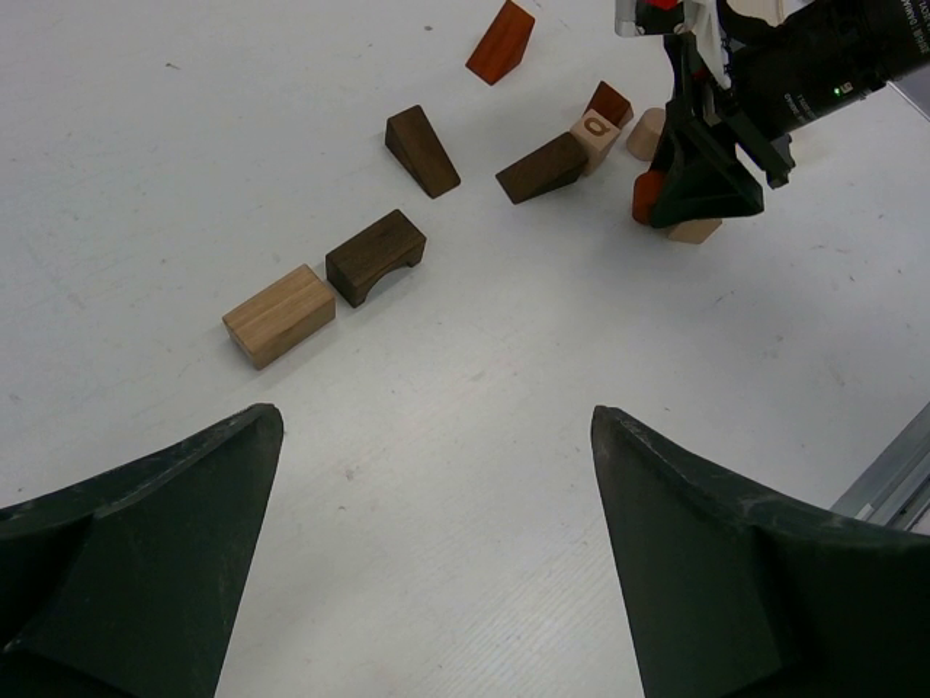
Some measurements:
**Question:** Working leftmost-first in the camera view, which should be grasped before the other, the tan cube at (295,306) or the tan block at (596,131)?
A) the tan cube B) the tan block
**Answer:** A)

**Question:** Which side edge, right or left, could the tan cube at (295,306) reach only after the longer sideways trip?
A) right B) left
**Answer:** A)

